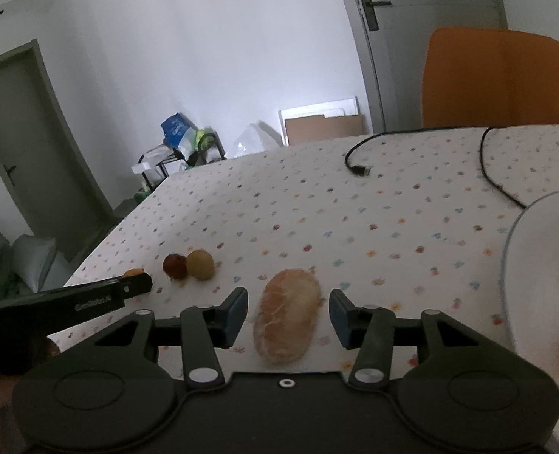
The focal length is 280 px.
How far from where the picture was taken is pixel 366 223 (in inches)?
9.34

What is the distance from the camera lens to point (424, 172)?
0.889 ft

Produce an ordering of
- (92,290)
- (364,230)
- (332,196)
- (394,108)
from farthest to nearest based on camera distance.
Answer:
(394,108) → (332,196) → (364,230) → (92,290)

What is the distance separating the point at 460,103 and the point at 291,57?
4.106ft

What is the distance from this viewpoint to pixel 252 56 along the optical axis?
1.447 m

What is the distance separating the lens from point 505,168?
0.233 meters

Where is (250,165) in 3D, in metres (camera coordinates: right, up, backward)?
(-0.044, 0.094, -0.426)

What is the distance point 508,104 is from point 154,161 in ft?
6.613

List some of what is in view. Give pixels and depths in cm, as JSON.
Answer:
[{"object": "white plate", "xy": [525, 279], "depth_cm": 11.0}]

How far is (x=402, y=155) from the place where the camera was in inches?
12.37

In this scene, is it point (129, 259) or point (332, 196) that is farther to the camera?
point (129, 259)

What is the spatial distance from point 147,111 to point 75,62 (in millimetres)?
1002

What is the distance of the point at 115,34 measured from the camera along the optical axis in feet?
4.914

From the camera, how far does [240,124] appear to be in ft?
5.766

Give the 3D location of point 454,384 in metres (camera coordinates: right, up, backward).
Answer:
(0.038, -0.035, -0.046)

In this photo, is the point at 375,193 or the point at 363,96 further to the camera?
the point at 363,96

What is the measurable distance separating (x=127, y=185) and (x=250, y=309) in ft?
8.819

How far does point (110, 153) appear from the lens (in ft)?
7.317
